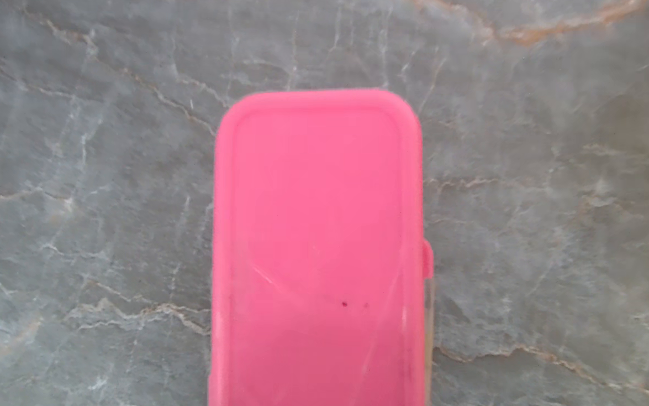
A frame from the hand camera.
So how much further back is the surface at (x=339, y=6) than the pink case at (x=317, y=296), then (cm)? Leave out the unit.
7.1
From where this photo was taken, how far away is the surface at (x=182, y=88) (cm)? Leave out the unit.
13.8
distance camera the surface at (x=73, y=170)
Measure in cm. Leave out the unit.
12.9
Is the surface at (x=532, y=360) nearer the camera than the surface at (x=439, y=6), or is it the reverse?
surface at (x=532, y=360)
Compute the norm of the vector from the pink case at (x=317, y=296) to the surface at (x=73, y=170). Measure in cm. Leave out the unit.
10.5
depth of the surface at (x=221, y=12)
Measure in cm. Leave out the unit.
14.5
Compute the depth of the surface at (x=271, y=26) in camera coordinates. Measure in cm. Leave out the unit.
14.5
